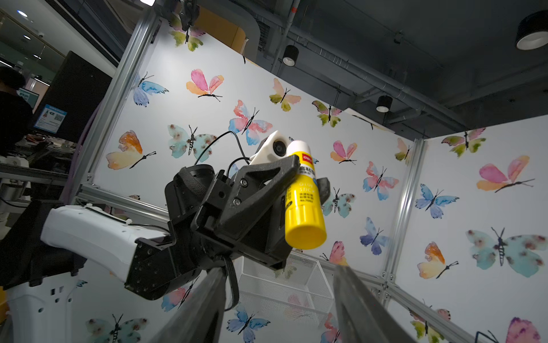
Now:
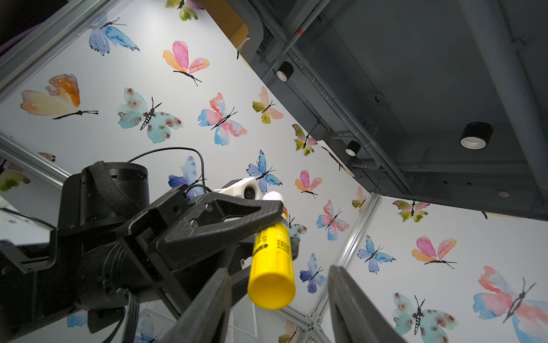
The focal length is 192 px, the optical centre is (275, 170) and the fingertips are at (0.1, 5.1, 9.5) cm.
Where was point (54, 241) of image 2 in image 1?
[171, 228]
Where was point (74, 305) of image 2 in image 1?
[196, 267]
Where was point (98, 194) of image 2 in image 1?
[188, 190]
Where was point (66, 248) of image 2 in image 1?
[179, 232]
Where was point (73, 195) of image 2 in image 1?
[173, 196]
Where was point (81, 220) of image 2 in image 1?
[182, 211]
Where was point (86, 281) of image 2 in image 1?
[196, 250]
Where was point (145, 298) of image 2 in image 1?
[234, 257]
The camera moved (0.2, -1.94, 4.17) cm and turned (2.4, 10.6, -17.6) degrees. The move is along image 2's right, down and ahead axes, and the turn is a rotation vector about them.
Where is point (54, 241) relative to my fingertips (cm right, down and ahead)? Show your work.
Same point in image 1: (171, 228)
Lens distortion: small
With the camera's turn undone = (171, 228) rotated by (-2.4, -10.6, 17.6) degrees = (101, 200)
Shift in x = 101 − 54 = 47 px
Pixels from centre = 101 − 275 = -174 px
Depth = (focal length × move right − pixels from centre × move ahead) ÷ shift = (192 × 0.2 − (-174) × 4.17) ÷ 47 = (38.4 − (-725.58)) ÷ 47 = 763.98 ÷ 47 = 16.3 cm
Right of the camera ≈ -18.9 cm
Down from the camera ≈ 5.6 cm
From the fingertips = (right, down, depth) − fingertips = (-18.9, 5.6, 16.3) − (0.1, 5.1, 9.5) = (-19.0, 0.5, 6.8) cm
Would closing now pinch that exact spot? no
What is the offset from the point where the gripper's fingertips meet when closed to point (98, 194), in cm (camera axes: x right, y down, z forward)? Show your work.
Same point in image 1: (188, 190)
Lens distortion: small
With the camera's turn undone = (188, 190) rotated by (-2.4, -10.6, 17.6) degrees = (137, 164)
Shift in x = 137 − 98 = 39 px
Pixels from centre = 137 − 275 = -138 px
Depth = (focal length × move right − pixels from centre × move ahead) ÷ shift = (192 × 0.2 − (-138) × 4.17) ÷ 39 = (38.4 − (-575.46)) ÷ 39 = 613.86 ÷ 39 = 15.7 cm
Right of the camera ≈ -14.5 cm
Down from the camera ≈ 1.8 cm
From the fingertips = (right, down, depth) − fingertips = (-14.5, 1.8, 15.7) − (0.1, 5.1, 9.5) = (-14.6, -3.3, 6.2) cm
Would closing now pinch that exact spot? no
